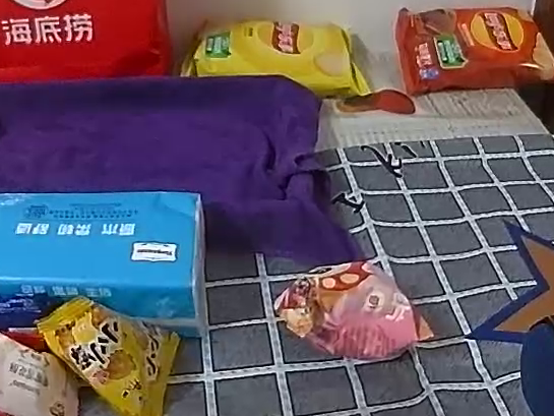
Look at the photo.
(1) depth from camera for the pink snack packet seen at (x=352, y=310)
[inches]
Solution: 13.4 inches.
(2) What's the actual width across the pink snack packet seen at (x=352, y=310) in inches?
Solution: 2.4 inches.
